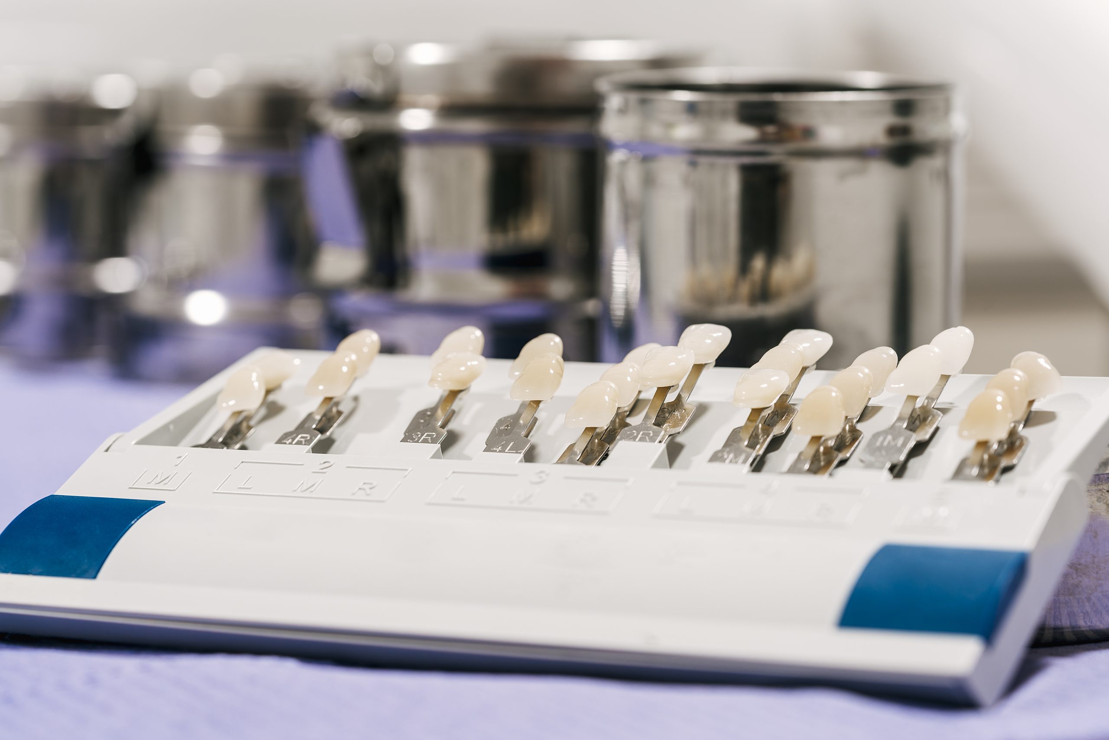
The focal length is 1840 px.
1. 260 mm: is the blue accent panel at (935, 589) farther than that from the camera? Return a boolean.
true
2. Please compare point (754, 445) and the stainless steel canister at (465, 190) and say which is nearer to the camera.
point (754, 445)
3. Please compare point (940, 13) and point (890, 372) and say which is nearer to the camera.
point (890, 372)
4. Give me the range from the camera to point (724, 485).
385 mm
